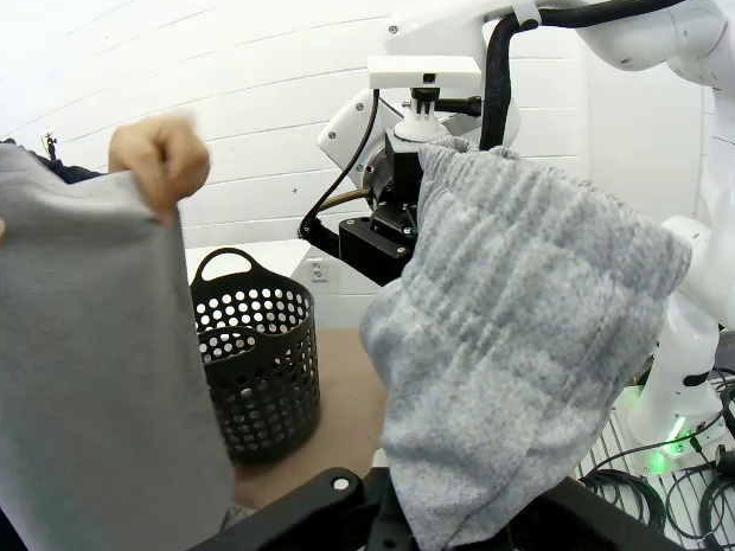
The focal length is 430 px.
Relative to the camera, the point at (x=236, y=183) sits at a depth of 1.76 m.
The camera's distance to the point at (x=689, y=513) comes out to 0.47 m.
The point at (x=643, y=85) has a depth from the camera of 1.27 m.
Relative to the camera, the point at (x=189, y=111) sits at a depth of 1.67 m.
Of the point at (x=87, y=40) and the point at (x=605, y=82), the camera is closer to the point at (x=605, y=82).
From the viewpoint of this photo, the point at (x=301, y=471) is 0.54 m away.
